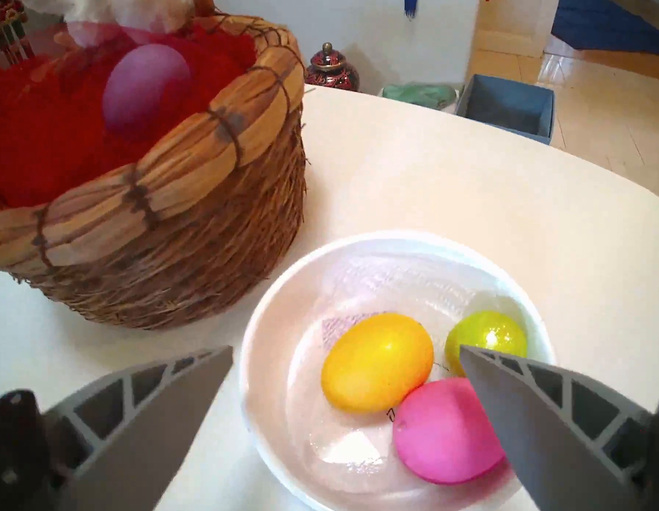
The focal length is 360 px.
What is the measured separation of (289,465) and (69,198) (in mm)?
132

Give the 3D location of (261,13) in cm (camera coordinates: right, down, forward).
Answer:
(-26.3, -91.9, 127.5)

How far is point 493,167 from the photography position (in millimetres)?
301

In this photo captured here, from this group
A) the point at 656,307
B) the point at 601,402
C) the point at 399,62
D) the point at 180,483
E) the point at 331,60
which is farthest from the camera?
the point at 399,62

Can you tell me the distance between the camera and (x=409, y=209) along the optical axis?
0.278 m

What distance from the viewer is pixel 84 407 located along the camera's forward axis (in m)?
0.063

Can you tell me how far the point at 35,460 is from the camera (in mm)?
47

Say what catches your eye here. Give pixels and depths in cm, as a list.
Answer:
- green egg [484, 335]: 15.5 cm
- pale purple egg [149, 85]: 16.5 cm
- pink egg [437, 435]: 13.0 cm
- yellow egg [374, 370]: 15.1 cm
- small white bowl [271, 382]: 16.8 cm

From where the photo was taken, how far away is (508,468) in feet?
0.402

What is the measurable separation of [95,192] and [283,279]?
0.295 ft

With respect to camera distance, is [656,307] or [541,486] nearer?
[541,486]

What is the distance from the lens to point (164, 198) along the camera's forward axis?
13.6 cm

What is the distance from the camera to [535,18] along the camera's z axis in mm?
2024

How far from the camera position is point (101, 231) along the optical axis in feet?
0.427

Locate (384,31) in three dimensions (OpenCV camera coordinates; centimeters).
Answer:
(20.2, -84.6, 127.2)

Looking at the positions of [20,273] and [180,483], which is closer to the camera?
[20,273]

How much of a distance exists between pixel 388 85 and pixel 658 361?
135.9cm

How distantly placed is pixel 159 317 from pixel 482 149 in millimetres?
298
